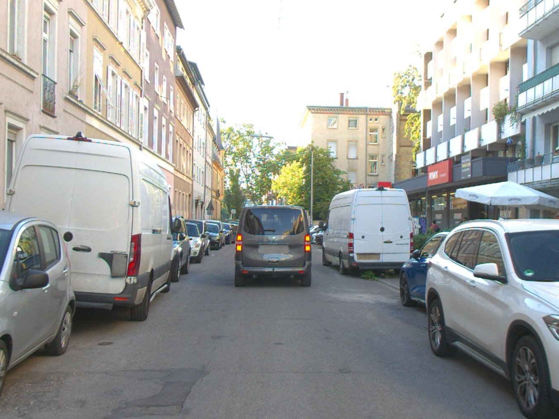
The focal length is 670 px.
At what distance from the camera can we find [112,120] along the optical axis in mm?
27318

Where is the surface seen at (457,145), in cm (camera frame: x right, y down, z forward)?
(1417, -485, 5334)

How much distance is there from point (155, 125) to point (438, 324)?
31.6 metres

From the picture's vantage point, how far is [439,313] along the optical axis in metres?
8.19

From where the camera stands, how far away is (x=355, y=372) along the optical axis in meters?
7.15

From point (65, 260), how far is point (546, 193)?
71.7ft

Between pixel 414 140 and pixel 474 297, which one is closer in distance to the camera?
pixel 474 297

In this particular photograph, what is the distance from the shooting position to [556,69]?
74.2 feet

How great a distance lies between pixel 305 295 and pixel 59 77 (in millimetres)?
10581

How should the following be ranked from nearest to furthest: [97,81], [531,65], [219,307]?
[219,307], [97,81], [531,65]

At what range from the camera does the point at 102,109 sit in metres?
24.9

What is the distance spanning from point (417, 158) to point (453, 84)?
12905 millimetres

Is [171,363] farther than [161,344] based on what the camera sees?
No

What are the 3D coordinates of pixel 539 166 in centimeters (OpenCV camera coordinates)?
(924, -145, 2380)

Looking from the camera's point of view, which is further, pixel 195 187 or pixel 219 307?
pixel 195 187

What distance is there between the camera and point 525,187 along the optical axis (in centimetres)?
2301

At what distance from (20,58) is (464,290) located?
1353 centimetres

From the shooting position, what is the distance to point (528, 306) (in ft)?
18.5

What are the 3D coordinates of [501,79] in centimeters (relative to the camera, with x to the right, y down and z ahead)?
(1503, -839, 4535)

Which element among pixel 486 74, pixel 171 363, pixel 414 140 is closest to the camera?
pixel 171 363

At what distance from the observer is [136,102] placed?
32.3 metres

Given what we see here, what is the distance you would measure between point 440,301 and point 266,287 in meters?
7.64

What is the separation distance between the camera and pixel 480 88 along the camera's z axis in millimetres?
51876
